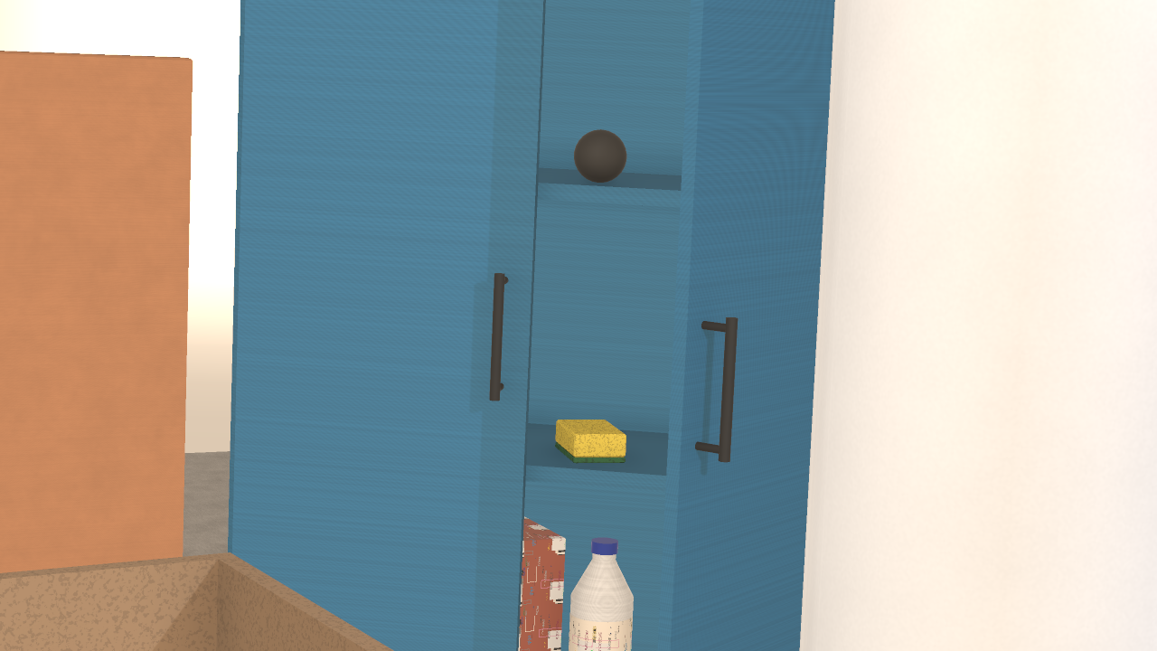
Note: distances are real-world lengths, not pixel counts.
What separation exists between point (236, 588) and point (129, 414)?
317.0 cm

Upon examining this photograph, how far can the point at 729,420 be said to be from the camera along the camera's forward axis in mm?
2008

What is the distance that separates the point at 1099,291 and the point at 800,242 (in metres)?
1.813

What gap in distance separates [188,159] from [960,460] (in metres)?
3.744

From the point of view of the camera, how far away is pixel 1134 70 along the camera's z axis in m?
0.341

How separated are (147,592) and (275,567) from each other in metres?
1.471

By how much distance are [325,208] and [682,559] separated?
1.901 feet

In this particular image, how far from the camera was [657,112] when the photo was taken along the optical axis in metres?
2.518

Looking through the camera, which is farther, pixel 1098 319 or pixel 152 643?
pixel 152 643

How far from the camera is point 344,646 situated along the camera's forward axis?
2.733 feet

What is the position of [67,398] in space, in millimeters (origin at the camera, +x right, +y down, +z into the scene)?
(-930, 132, 3968)

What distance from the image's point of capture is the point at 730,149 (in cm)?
202.2

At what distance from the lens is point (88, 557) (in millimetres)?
4026

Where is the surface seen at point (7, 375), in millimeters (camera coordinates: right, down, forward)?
(-1025, 90, 3917)

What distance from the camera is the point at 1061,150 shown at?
1.123 ft

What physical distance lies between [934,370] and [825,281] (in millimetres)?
34

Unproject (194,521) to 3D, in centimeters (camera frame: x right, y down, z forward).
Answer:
(-83.0, 42.3, 471.7)

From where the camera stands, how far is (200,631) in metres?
0.943

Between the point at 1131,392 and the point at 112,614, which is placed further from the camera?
the point at 112,614

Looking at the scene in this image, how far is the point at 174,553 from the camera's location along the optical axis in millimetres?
4095

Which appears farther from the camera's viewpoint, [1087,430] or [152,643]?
[152,643]
